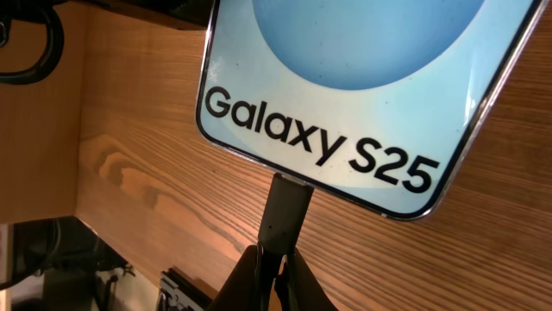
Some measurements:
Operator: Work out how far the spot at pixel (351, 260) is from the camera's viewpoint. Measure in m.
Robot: Relative to the camera, the spot at pixel (351, 260) sits at a depth of 0.303 m.
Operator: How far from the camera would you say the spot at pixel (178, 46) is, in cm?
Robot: Along the camera's viewing axis, the spot at pixel (178, 46) is 45.5 cm out.
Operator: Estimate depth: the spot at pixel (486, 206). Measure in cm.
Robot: Along the camera's viewing axis, the spot at pixel (486, 206) is 23.4 cm out.
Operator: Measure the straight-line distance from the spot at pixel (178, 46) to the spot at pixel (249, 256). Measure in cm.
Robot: A string stretched from the spot at pixel (178, 46) to the spot at pixel (249, 256) would measure 45.2 cm.
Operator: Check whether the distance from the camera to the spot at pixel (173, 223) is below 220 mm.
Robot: No.
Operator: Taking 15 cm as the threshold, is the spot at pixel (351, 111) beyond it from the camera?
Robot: No.
